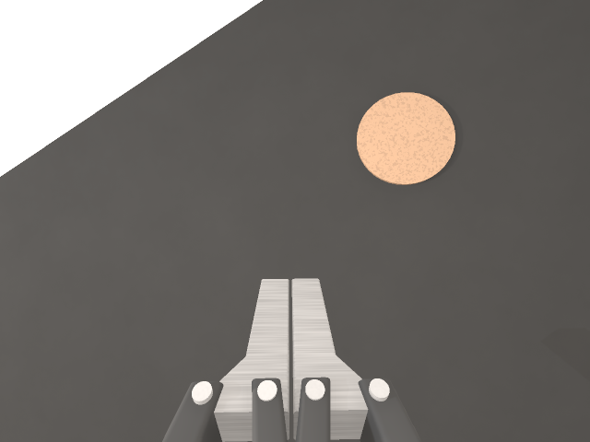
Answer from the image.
Query: Compute the depth of the spot at (554, 371) in camera coordinates. (in centimetres) Round it.
Result: 25cm
Query: What is the distance between the camera and the coaster seen at (406, 138)? (in centimetres) Round it.
Result: 27cm
Query: How far away does the spot at (333, 218) sit from the point where this was shot? (in centimetres) Round it.
Result: 28cm
Query: Can you tell how far the spot at (144, 104) is from the camera? (in centimetres) Round it.
Result: 32cm
